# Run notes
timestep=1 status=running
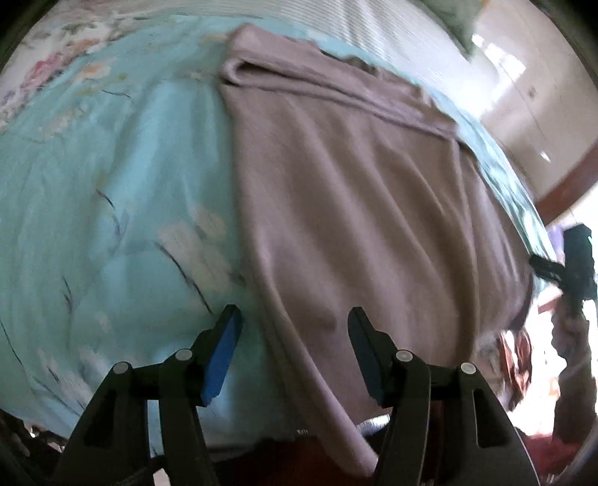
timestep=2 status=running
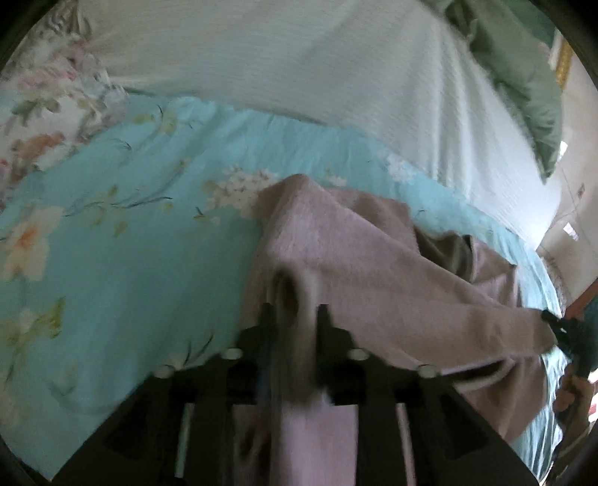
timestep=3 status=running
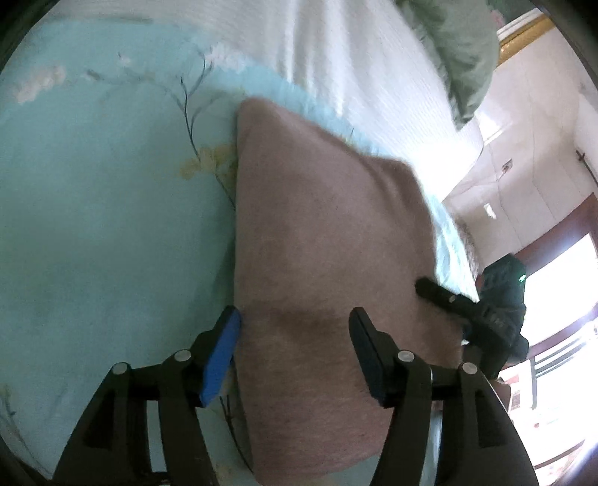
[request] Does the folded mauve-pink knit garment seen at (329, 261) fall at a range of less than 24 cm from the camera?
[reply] yep
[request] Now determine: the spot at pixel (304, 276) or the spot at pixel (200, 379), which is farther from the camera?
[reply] The spot at pixel (304, 276).
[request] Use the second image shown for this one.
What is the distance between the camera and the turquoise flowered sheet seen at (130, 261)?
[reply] About 13.0 cm.
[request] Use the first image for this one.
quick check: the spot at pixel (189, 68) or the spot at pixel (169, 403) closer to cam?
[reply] The nearer one is the spot at pixel (169, 403).
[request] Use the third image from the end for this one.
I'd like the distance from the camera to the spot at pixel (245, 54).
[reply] 20.1 cm.
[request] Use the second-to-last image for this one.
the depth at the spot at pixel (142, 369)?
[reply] About 9.7 cm from the camera.
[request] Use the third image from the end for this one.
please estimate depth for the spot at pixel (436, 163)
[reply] Looks like 24.6 cm.
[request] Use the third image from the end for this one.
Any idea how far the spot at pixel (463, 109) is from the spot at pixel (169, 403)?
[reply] Close to 94.8 cm.
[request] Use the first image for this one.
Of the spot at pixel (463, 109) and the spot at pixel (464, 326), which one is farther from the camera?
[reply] The spot at pixel (463, 109), I'd say.
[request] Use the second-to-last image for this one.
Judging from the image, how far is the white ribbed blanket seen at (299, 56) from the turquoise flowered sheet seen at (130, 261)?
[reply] Somewhere around 31.0 cm.
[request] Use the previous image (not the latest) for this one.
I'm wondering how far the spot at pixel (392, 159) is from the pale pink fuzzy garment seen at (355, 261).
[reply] It's about 23.8 cm.
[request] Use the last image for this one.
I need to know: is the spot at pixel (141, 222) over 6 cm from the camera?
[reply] yep
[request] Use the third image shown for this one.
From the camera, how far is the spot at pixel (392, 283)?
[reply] The depth is 17.1 cm.
